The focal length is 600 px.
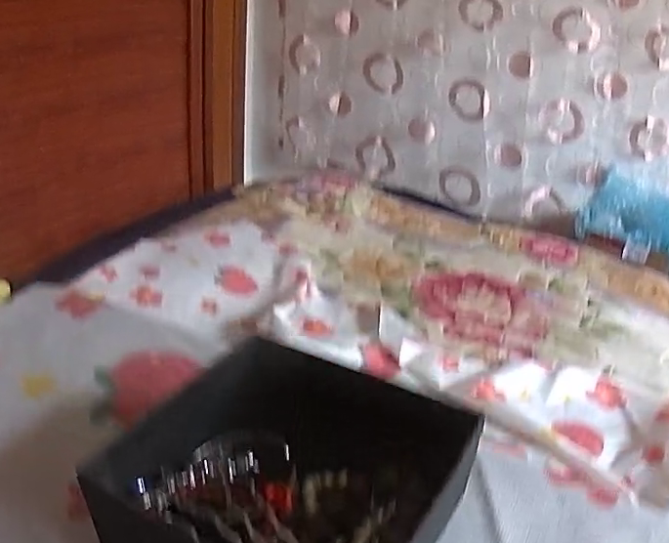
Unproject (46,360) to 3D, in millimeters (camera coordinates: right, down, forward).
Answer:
(-199, 55, 381)

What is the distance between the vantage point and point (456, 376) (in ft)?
2.789

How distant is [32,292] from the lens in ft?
1.546

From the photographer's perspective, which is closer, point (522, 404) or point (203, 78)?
point (522, 404)

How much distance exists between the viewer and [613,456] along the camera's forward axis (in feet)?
2.352

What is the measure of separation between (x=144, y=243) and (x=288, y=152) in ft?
4.716

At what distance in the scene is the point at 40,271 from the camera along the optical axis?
1.019 m

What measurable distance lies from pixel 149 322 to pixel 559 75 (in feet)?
5.935

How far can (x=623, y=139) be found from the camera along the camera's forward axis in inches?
71.97

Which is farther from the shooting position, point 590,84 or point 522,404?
point 590,84

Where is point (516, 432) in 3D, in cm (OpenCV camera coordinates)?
(23.8, 20.0, 73.8)

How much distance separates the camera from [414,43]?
202.9cm

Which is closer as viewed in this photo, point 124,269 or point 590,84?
point 124,269

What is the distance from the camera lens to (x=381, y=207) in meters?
1.456

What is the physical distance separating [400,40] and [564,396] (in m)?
1.577

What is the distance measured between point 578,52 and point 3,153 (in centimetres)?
168.7

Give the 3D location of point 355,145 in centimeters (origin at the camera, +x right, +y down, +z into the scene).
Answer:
(8.4, -48.8, 227.7)

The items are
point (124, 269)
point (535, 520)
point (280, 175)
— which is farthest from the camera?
point (280, 175)

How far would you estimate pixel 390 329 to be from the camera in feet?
3.159

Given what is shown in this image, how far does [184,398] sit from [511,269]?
1080mm

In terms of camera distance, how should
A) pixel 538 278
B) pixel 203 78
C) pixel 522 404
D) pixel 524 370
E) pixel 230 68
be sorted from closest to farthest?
pixel 522 404 → pixel 524 370 → pixel 538 278 → pixel 203 78 → pixel 230 68

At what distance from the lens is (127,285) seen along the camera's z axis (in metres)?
0.906

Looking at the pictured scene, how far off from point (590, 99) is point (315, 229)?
114.7 centimetres
